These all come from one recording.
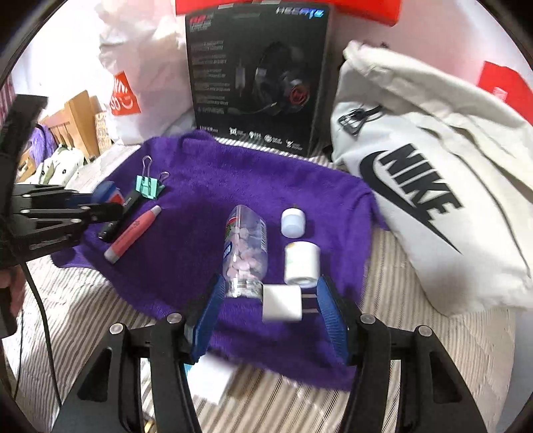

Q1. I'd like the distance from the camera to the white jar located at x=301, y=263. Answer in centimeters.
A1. Roughly 16.1 centimeters

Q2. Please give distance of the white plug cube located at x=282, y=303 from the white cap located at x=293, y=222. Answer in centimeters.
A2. Roughly 8.0 centimeters

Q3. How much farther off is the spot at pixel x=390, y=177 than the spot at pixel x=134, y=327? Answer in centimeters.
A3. Roughly 3.3 centimeters

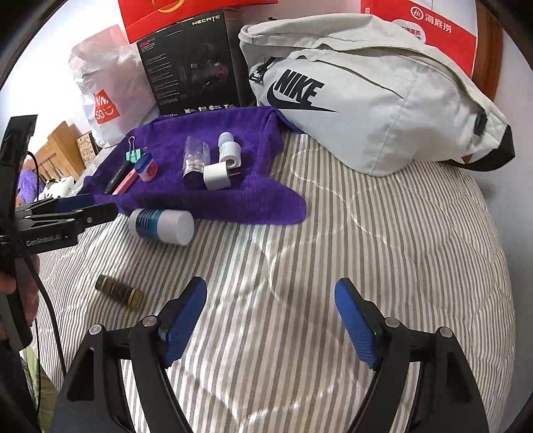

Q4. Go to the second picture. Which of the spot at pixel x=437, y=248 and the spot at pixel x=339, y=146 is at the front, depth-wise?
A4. The spot at pixel x=437, y=248

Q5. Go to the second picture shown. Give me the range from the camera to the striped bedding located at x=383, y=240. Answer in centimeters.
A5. Roughly 19.0 centimeters

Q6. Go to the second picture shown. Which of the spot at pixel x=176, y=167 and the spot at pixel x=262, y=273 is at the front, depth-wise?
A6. The spot at pixel x=262, y=273

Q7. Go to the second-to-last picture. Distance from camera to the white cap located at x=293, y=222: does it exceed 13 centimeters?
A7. Yes

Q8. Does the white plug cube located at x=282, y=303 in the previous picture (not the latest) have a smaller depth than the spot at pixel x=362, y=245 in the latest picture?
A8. Yes

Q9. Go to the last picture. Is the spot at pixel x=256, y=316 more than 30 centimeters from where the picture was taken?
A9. No

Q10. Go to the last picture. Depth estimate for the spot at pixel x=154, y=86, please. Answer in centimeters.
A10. Roughly 32.8 centimeters

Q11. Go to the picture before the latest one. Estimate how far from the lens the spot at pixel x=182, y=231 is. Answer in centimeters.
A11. Roughly 20.6 centimeters

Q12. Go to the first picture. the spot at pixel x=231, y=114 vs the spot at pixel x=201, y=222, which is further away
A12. The spot at pixel x=231, y=114

